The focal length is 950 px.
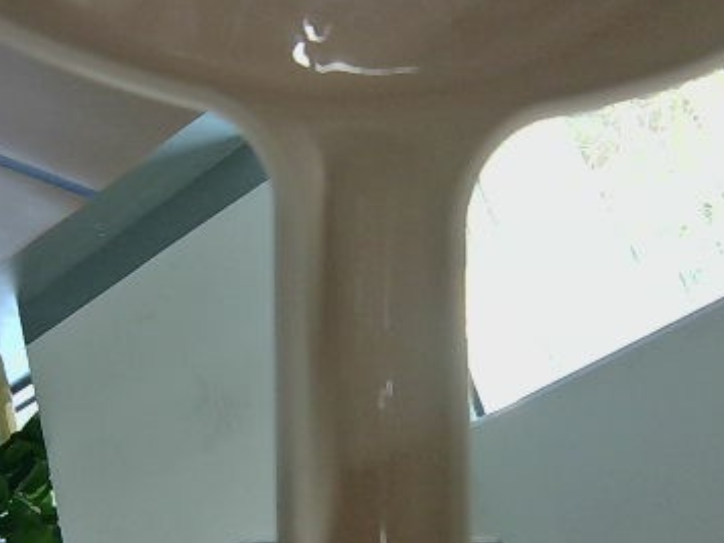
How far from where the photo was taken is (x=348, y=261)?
0.500 feet

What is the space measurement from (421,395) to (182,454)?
1.756 m

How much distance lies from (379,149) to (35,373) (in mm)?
2162

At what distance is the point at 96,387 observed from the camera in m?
2.028

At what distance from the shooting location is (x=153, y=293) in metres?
1.997

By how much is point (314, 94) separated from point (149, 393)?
72.35 inches

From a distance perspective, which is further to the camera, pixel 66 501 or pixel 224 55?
pixel 66 501

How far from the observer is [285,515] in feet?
0.479

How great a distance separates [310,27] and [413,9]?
0.89 inches

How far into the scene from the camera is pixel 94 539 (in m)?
1.908

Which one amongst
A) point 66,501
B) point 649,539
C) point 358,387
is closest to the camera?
point 358,387

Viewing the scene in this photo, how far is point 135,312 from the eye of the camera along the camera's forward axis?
6.617 feet

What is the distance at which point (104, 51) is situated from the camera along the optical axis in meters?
0.168

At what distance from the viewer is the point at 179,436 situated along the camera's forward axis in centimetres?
184.8

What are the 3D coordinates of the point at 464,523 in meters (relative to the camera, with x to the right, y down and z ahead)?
(0.016, 0.039, 0.146)

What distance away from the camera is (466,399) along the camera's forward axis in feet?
0.497

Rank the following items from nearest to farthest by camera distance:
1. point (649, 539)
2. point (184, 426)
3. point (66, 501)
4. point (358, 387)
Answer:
point (358, 387)
point (649, 539)
point (184, 426)
point (66, 501)

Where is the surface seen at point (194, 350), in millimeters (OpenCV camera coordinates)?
(-337, 159, 1887)

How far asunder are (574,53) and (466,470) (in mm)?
93

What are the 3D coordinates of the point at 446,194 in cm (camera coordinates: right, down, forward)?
(1.4, -1.2, 15.6)

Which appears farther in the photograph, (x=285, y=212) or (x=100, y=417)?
(x=100, y=417)

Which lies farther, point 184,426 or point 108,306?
point 108,306
